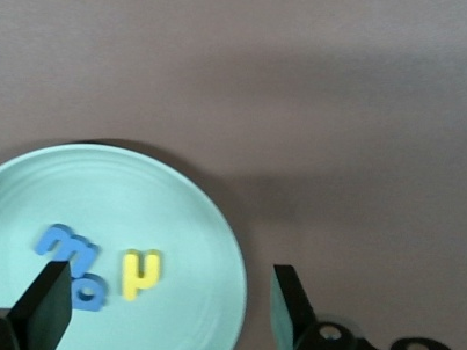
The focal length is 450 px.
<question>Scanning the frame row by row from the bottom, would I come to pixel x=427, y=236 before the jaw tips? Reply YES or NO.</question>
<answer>NO.</answer>
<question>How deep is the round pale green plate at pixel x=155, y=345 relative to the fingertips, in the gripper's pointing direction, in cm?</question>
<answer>Around 14.0 centimeters forward.</answer>
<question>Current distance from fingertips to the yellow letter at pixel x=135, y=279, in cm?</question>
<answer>Looks like 14.5 centimeters.</answer>
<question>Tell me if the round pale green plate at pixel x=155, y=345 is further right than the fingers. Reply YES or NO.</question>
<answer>NO</answer>
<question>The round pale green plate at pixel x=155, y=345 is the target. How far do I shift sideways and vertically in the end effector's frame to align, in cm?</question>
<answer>Shift 2.1 centimeters left and 10.5 centimeters down.</answer>
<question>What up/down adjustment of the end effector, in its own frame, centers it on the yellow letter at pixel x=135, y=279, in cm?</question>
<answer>Go 5.2 centimeters down.</answer>
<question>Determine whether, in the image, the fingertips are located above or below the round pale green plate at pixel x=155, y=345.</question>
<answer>In the image, the fingertips are above the round pale green plate at pixel x=155, y=345.</answer>
